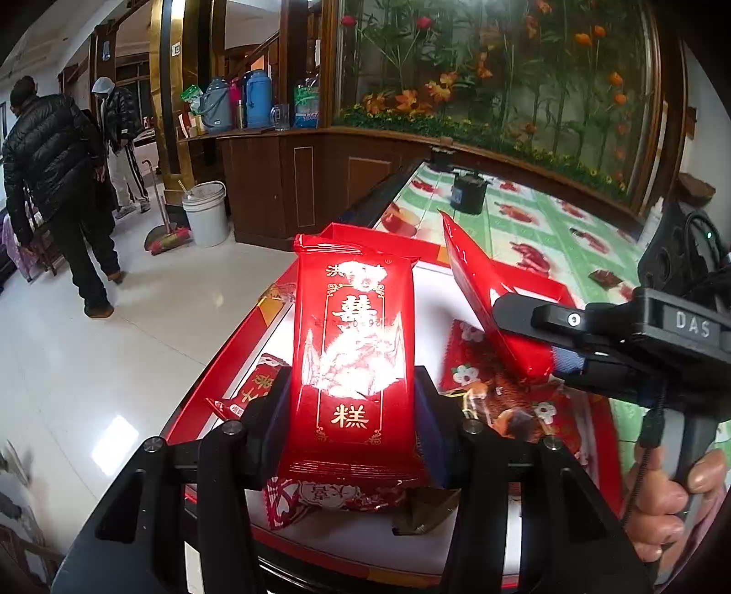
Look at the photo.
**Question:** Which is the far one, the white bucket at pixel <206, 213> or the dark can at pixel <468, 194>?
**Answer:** The white bucket.

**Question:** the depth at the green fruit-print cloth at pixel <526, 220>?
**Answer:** 45.0 cm.

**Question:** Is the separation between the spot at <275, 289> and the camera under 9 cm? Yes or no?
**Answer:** No.

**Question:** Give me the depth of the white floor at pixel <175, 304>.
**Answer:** 131.2 cm.

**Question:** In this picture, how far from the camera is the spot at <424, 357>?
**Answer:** 19.4 cm.

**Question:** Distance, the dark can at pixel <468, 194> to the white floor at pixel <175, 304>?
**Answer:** 147.0 cm.

